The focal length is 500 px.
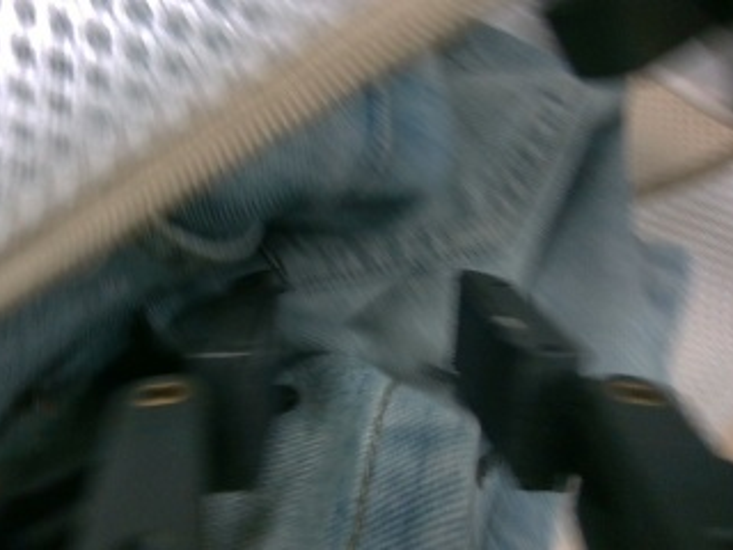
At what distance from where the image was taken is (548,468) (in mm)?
71

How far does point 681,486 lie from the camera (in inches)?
2.09

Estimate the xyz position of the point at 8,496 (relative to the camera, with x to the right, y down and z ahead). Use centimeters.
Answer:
(-3.9, 2.4, 5.1)

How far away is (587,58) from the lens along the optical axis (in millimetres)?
76

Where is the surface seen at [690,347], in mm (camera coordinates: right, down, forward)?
(116, 26, 188)

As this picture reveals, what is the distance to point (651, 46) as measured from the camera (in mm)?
73

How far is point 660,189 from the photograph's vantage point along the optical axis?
0.729ft

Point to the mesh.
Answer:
[14, 127]

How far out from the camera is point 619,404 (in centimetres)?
6.7

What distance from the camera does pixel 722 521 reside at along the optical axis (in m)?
0.049

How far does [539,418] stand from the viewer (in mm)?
71
